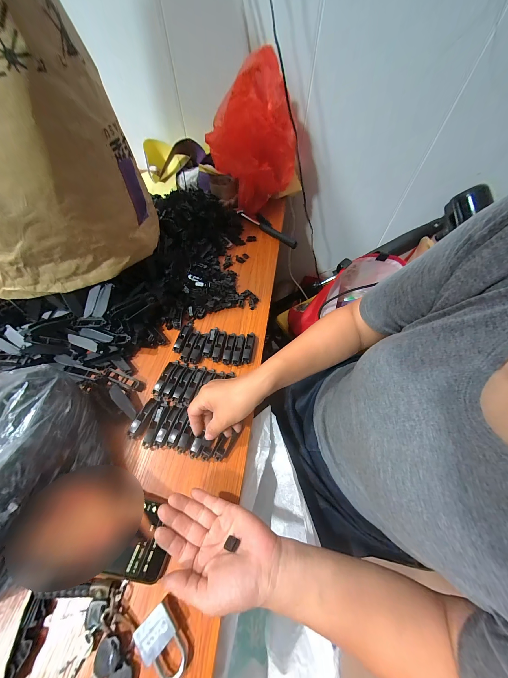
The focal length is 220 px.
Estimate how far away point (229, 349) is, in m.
0.435
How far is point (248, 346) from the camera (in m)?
0.434
